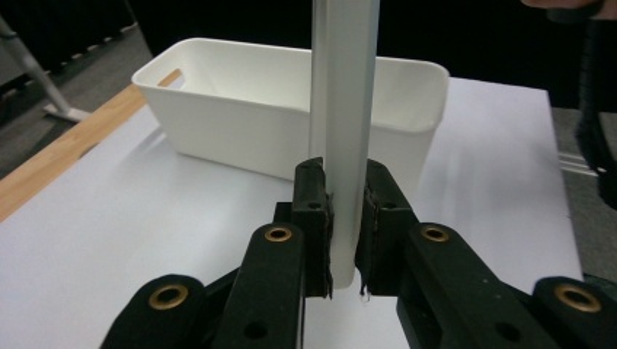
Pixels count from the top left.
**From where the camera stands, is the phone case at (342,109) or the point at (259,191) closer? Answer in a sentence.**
In the depth comparison of the phone case at (342,109) and the point at (259,191), the closer one is the phone case at (342,109).

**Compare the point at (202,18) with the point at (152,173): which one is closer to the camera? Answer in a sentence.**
Out of the point at (202,18) and the point at (152,173), closest to the camera is the point at (152,173).

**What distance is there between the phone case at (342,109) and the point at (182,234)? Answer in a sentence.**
A string stretched from the phone case at (342,109) to the point at (182,234) would measure 10.1 inches.

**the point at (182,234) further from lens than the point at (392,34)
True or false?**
false

